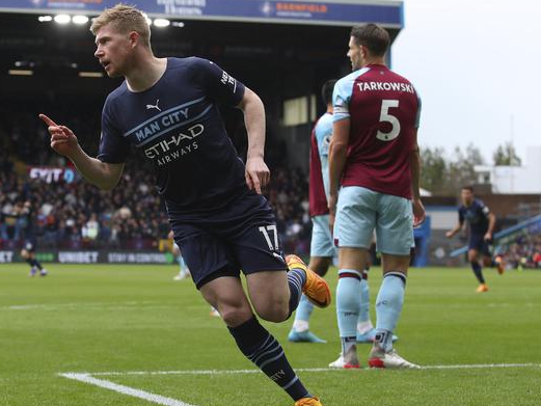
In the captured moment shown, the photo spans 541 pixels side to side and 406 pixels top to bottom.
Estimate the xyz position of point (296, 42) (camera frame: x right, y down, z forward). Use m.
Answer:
(1.25, -7.73, 50.29)

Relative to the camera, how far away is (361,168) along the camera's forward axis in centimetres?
745

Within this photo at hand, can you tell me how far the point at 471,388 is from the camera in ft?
20.5

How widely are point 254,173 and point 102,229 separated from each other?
129 ft

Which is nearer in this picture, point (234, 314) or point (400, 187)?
point (234, 314)

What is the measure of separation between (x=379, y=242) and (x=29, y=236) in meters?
24.2

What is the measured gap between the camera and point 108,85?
59.5 meters

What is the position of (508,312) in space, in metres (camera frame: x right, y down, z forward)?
(3.12, 1.43, 13.78)

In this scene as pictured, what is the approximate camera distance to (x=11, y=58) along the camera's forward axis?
174 ft

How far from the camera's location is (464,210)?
856 inches

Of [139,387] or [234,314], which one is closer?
[234,314]

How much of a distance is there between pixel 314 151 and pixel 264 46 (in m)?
41.7

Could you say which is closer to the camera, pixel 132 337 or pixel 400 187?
pixel 400 187

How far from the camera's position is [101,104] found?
59236 millimetres

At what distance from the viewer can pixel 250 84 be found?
196 feet

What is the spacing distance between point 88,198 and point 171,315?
36.4m

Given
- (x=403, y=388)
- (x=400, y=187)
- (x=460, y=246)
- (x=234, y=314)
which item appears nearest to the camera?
(x=234, y=314)

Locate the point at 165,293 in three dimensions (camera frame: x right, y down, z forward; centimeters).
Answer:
(-189, 163, 1891)

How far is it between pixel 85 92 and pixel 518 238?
25487mm

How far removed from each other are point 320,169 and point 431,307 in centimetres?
596

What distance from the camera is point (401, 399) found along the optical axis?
5.88 metres

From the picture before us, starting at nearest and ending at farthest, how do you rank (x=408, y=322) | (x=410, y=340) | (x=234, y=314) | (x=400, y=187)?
(x=234, y=314), (x=400, y=187), (x=410, y=340), (x=408, y=322)

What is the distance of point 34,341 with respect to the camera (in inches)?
378
